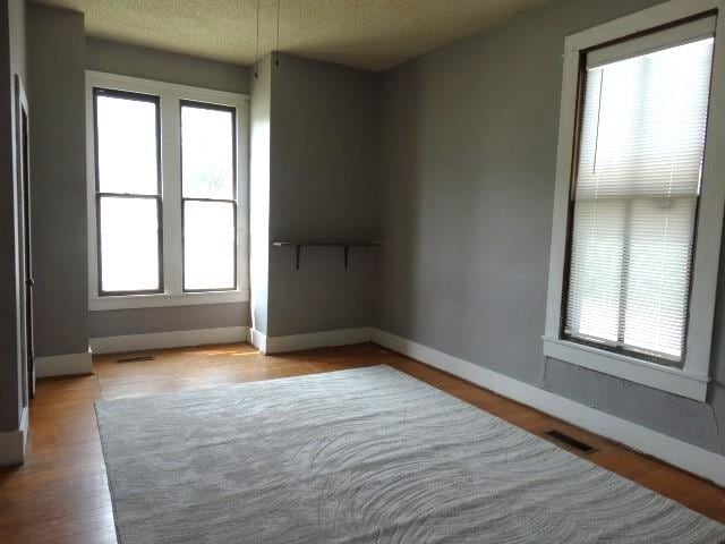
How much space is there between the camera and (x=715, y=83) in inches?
102

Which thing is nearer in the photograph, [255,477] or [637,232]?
[255,477]

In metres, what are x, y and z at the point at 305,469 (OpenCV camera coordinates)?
(-0.29, 0.99, 2.61)

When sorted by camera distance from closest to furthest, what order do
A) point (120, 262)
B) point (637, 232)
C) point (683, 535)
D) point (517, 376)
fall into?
1. point (683, 535)
2. point (637, 232)
3. point (517, 376)
4. point (120, 262)

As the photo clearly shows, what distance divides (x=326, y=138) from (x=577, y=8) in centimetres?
246

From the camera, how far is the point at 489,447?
9.63 ft

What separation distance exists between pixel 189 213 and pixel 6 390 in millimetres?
2723

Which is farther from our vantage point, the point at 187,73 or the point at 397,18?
the point at 187,73

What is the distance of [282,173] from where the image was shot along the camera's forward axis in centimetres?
484

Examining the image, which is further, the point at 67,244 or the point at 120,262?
the point at 120,262

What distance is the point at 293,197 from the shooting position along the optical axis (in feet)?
16.2

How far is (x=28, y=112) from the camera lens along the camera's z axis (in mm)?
3805

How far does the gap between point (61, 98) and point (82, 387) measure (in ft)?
7.14

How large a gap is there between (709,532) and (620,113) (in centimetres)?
221

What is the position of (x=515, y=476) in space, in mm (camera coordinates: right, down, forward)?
(764, 1018, 2602)

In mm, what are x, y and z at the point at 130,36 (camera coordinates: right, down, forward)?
(-1958, -1987, 4418)

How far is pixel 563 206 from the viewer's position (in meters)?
3.38

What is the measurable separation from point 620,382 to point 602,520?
1069 mm

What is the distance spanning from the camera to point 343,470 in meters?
2.60

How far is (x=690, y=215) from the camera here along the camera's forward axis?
276 centimetres

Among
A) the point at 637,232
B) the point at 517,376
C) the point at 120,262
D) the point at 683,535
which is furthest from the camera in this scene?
the point at 120,262

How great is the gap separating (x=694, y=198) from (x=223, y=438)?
2.86 m

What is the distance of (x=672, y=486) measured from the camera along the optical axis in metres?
2.59
